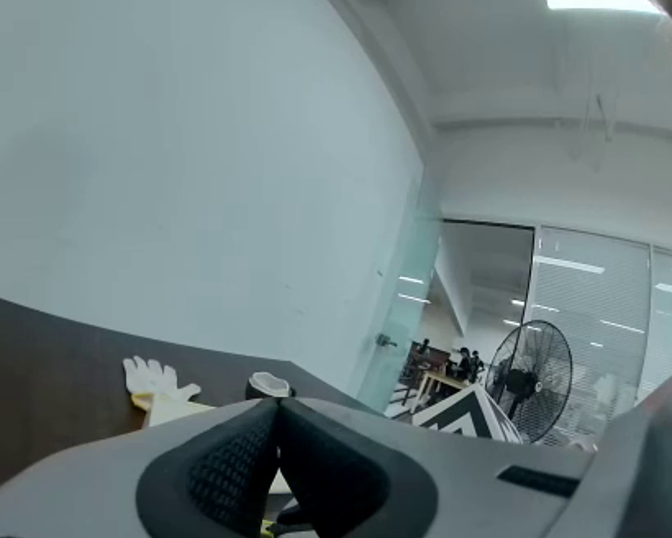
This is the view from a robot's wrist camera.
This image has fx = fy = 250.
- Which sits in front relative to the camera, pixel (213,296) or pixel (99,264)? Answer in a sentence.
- Pixel (99,264) is nearer.
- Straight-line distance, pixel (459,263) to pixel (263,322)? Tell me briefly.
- Close to 324.2 cm.
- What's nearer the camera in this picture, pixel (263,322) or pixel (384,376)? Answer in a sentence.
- Pixel (263,322) is nearer the lens.
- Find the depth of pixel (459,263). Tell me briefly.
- Looks like 346.8 cm.
